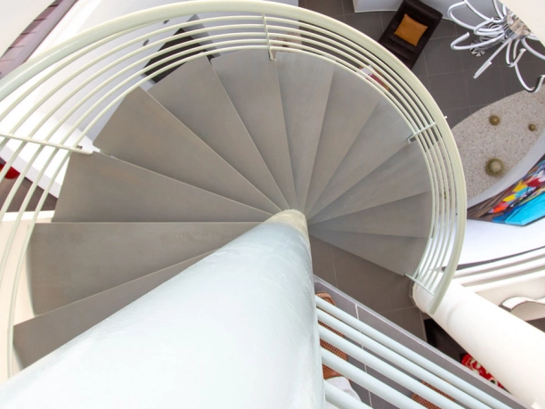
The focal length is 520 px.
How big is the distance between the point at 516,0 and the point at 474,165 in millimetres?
5924

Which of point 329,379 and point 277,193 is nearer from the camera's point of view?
point 329,379

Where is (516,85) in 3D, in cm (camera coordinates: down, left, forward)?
(-195, -403, 827)

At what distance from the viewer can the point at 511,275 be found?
646 cm

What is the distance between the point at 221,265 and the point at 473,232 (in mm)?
8041

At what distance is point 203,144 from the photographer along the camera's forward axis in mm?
3914

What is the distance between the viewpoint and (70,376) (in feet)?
1.50

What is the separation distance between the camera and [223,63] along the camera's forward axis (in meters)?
4.24

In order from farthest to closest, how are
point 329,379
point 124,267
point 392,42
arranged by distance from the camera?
point 392,42 → point 124,267 → point 329,379

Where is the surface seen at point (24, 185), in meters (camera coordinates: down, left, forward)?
(-0.18, 2.29, 4.98)

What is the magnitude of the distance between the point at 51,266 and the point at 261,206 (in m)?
1.54

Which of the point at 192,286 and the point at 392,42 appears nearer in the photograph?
the point at 192,286

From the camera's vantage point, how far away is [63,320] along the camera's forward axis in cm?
321

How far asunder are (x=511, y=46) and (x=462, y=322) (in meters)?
4.36

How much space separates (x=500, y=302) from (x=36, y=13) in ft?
20.2

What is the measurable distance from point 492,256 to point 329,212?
3677 mm

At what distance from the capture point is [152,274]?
11.0 ft

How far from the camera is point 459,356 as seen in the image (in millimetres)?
7466

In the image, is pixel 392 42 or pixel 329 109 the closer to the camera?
pixel 329 109

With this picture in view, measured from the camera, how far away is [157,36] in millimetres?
6331

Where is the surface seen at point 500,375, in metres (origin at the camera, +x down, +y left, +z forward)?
(1.10, -1.48, 3.32)

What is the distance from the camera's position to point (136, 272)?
3.61 metres

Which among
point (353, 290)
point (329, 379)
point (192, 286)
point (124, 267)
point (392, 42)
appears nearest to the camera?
point (192, 286)
